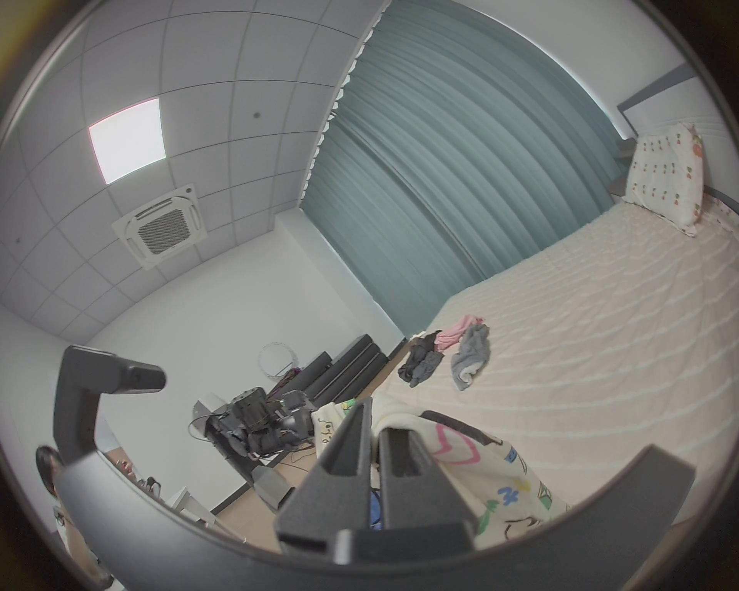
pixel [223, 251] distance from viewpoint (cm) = 264
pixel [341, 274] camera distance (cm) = 304
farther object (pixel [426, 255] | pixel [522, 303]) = pixel [426, 255]
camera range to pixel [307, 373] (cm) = 231
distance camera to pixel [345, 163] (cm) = 211
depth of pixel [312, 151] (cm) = 226
